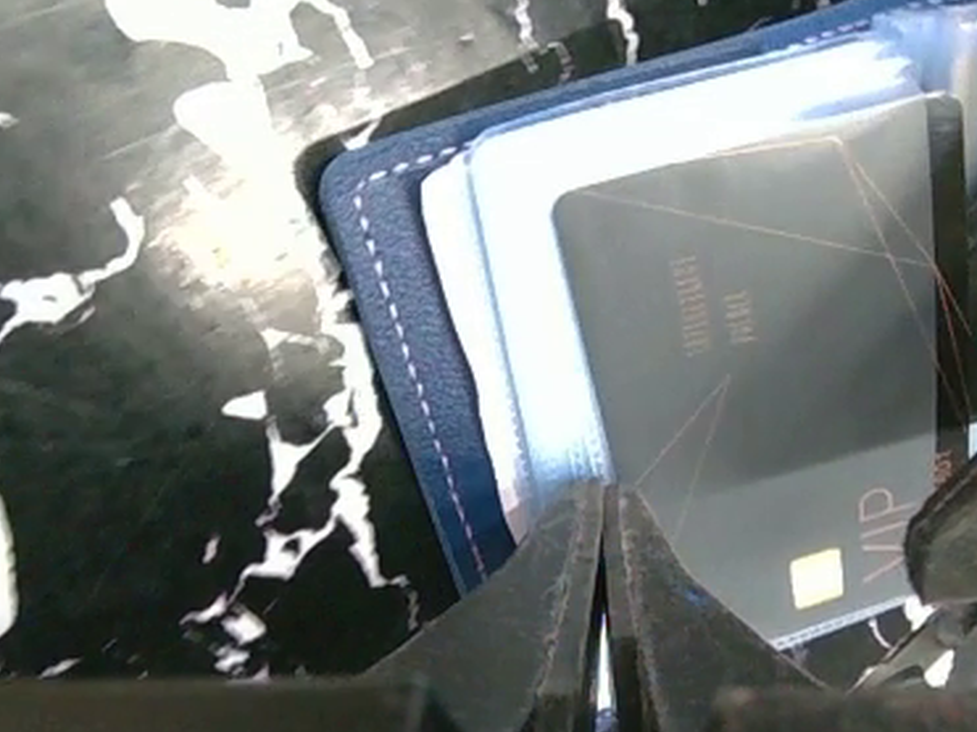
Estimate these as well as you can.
Approach-axis distance from fingertips to the dark grey credit card @ (770, 343), please. Measure in centimeters. Just the number.

1.4

Does the hand's line of travel pass the dark grey credit card @ (770, 343) at a distance of 5 centimeters or less? Return a boolean.

True

